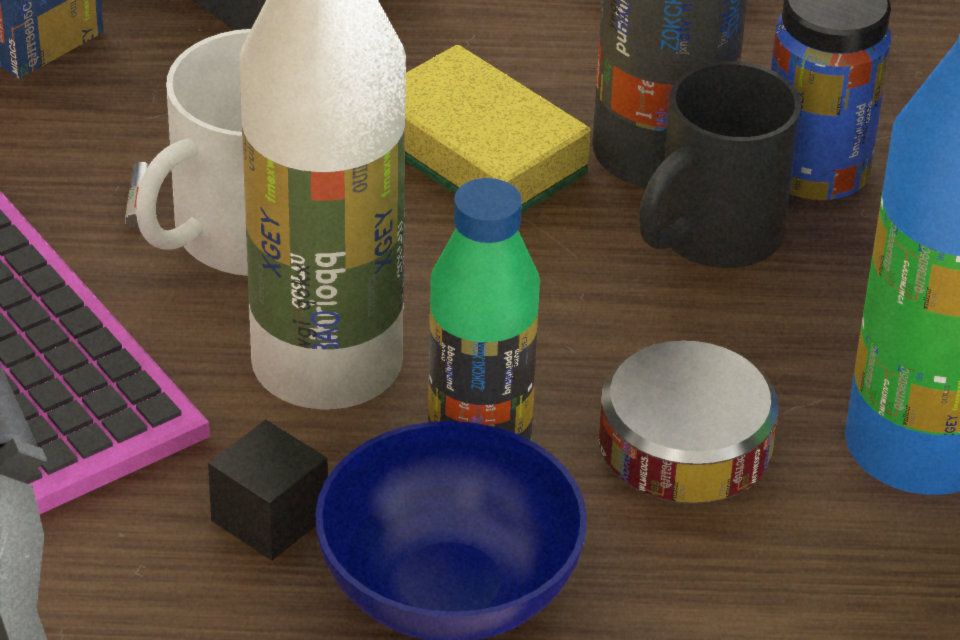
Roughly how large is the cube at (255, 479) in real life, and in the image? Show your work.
Physical span ≈ 5.6 cm
Endpoints: (218, 455), (315, 519)
Apparent span = √((315 − 218)² + (519 − 455)²) = 116 px
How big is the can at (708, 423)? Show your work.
Physical span ≈ 8.3 cm
Endpoints: (600, 414), (775, 429)
Apparent span = √((775 − 600)² + (429 − 414)²) = 176 px
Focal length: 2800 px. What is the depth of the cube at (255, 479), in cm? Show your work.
Depth = focal length × physical span ÷ apparent span = 2800 × 5.6 ÷ 116 = 135.2 cm
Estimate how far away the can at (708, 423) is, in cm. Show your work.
Depth = focal length × physical span ÷ apparent span = 2800 × 8.3 ÷ 176 = 132.0 cm
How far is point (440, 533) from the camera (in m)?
1.310
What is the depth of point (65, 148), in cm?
152.4
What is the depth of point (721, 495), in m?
1.330
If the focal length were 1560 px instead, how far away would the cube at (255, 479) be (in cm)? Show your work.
Depth = focal length × physical span ÷ apparent span = 1560 × 5.6 ÷ 116 = 75.3 cm
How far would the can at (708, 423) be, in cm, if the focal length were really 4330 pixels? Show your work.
Depth = focal length × physical span ÷ apparent span = 4330 × 8.3 ÷ 176 = 204.2 cm
